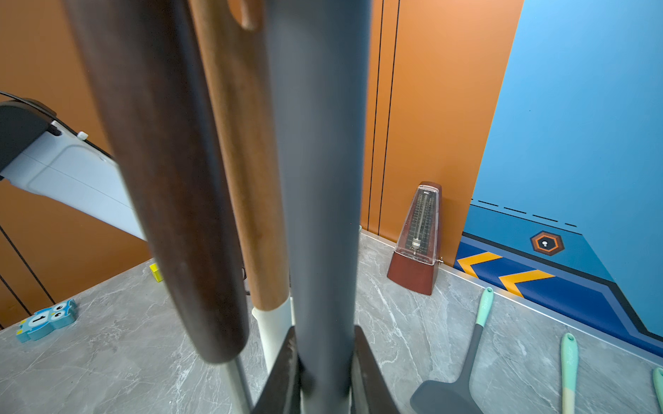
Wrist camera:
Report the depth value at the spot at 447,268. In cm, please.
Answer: 56.3
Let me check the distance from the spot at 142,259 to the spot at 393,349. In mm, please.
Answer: 649
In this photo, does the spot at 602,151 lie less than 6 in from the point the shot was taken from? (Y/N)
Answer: N.
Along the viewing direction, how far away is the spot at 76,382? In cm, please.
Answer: 34.7
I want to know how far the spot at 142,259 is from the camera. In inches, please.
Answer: 24.3
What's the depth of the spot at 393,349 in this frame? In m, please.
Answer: 0.393
